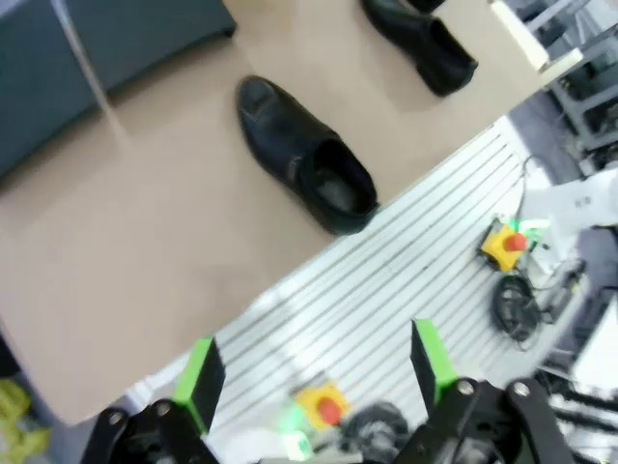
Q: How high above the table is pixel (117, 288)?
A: Its height is 0.0 centimeters.
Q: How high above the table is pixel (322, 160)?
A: Its height is 3.4 centimeters.
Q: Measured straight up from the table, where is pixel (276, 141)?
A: Its height is 4.8 centimeters.
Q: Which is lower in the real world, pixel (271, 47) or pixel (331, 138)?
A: Pixel (271, 47) is lower.
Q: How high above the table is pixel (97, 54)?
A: It's 7.5 centimeters up.
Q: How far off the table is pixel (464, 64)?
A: Its height is 9.1 centimeters.
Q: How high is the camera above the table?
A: The camera is at 47.2 centimeters.
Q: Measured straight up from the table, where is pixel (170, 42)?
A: It's 6.6 centimeters up.
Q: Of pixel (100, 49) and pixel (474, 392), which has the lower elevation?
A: It's pixel (100, 49).
